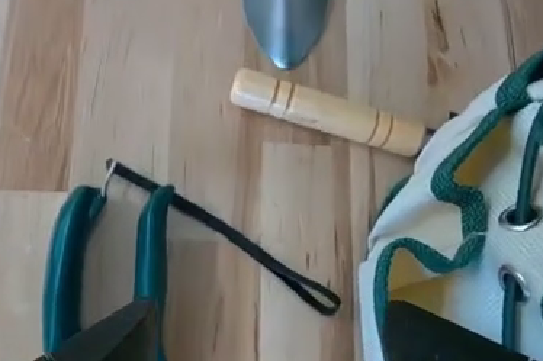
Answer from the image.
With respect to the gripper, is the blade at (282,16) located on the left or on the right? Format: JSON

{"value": "right"}

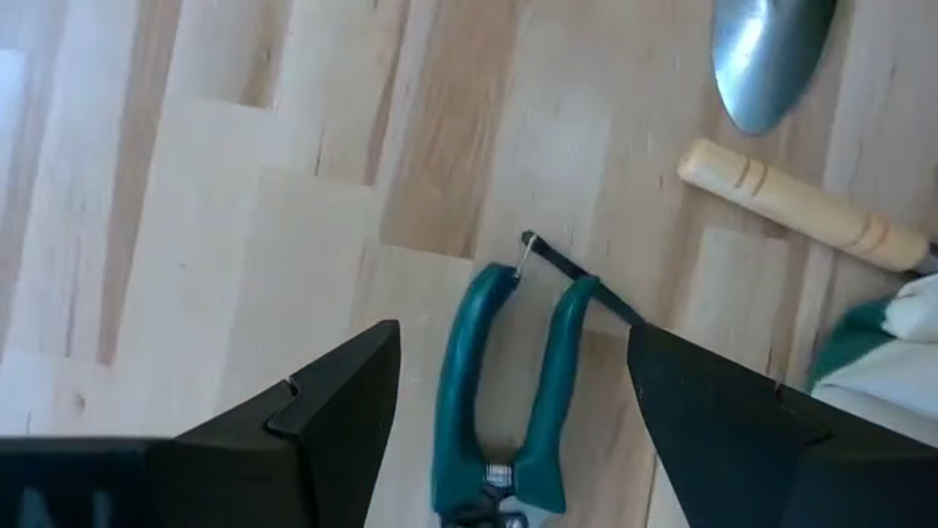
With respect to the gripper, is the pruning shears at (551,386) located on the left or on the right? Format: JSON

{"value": "right"}

